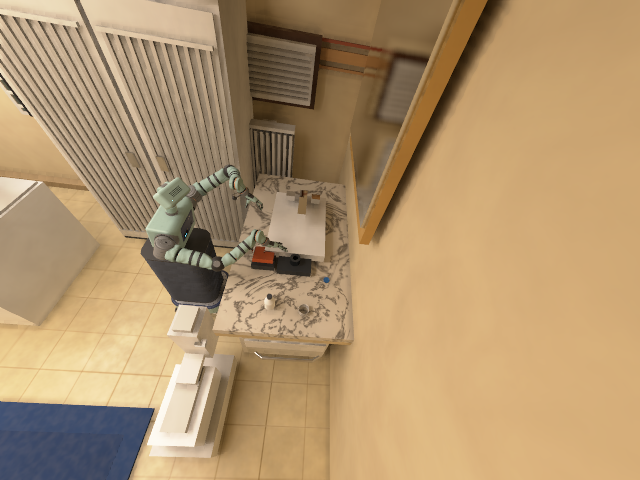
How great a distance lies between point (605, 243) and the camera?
340mm

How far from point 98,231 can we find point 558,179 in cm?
371.6

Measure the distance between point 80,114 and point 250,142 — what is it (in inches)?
45.47

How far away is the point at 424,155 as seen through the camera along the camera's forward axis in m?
0.889

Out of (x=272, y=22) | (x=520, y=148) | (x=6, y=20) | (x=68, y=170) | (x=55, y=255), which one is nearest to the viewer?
(x=520, y=148)

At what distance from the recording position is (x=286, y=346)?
1640mm

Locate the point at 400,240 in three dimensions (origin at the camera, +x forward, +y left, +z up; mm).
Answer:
(1013, -332, -2)

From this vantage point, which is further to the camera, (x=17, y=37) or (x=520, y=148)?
(x=17, y=37)

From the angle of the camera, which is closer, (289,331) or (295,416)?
(289,331)

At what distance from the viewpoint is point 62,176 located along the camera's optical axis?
3055mm

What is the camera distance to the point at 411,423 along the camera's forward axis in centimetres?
77.8

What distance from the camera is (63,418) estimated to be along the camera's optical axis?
1.750m

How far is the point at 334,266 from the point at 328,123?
1.485m

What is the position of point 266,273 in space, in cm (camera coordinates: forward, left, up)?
(173.8, 37.8, -23.7)

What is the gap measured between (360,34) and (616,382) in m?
2.384

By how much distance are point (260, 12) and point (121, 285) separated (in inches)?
105.59

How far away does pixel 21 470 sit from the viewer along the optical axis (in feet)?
5.154

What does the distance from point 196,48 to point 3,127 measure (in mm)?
2903

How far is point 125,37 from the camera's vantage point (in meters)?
1.334

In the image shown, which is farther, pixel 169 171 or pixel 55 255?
pixel 55 255

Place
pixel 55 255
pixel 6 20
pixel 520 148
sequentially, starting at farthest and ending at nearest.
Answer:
pixel 55 255 > pixel 6 20 > pixel 520 148

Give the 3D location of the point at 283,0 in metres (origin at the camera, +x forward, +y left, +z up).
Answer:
(1.769, 0.262, 1.722)

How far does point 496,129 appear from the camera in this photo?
1.839 ft
